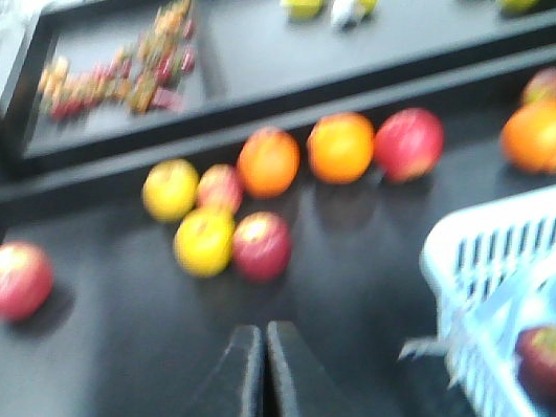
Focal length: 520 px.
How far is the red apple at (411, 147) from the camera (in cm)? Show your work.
Real span: about 9.5 cm
Edge pixels: (394, 114), (424, 173)
Span in pixels = sqrt((424 - 394)^2 + (173 - 114)^2) = 66 px
Depth = focal length * real span / span in pixels = 520 * 9.5 / 66 = 74.8 cm
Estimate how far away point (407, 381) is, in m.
0.553
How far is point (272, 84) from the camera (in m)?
1.046
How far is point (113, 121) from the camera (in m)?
1.053
